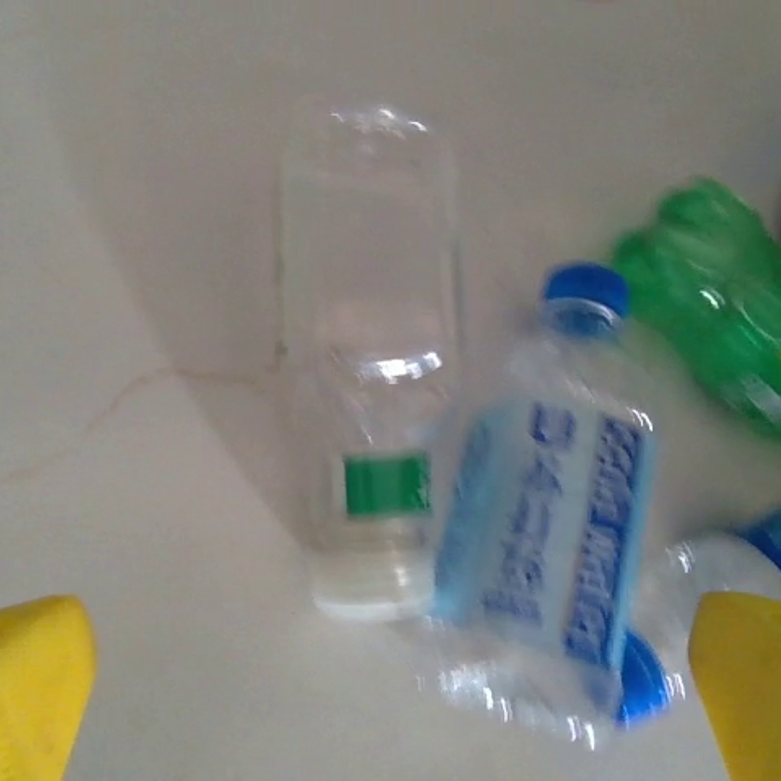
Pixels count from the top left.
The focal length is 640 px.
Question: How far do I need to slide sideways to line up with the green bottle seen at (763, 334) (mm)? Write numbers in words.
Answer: right by one hundred forty-seven millimetres

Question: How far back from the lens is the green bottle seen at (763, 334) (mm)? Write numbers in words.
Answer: two hundred forty-seven millimetres

